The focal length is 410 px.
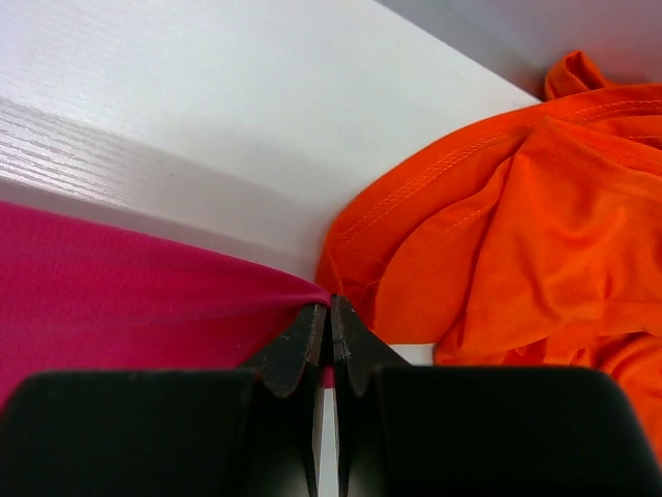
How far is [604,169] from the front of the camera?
0.204 metres

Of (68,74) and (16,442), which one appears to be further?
(68,74)

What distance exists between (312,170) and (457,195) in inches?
3.10

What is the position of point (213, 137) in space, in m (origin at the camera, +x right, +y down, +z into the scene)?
(-0.049, -0.047, 0.174)

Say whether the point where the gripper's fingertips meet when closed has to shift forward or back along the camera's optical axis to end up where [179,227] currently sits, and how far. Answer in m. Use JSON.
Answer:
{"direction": "forward", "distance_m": 0.023}

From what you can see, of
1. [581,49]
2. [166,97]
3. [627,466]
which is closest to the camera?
[627,466]

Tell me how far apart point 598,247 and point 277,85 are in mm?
200

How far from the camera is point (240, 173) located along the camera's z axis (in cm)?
18.0

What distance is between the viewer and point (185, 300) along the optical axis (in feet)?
0.521

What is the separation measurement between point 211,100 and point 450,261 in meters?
0.140

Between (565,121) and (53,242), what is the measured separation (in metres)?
0.234

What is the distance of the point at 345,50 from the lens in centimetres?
19.4

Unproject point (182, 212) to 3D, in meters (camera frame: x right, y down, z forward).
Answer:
(-0.061, -0.014, 0.172)

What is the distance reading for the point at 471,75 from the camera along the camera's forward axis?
22.3cm

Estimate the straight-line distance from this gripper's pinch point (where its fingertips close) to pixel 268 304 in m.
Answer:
0.031

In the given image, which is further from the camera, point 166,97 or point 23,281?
point 166,97

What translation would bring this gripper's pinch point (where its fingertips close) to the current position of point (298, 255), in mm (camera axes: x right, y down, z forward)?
(-14, -17, 46)

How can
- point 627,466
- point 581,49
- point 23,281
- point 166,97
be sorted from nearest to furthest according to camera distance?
point 627,466
point 23,281
point 166,97
point 581,49

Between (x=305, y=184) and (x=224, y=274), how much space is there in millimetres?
59

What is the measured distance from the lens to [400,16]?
0.674 feet

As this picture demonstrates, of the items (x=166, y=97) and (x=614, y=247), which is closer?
(x=166, y=97)

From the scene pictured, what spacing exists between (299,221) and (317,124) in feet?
0.151

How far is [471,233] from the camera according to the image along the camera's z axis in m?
0.217

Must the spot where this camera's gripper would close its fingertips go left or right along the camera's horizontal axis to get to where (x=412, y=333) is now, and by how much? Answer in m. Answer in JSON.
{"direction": "right", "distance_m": 0.045}

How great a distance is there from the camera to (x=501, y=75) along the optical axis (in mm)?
235

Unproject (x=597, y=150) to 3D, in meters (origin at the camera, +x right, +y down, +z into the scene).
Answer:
(0.140, -0.050, 0.209)

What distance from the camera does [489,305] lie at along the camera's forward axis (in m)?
0.218
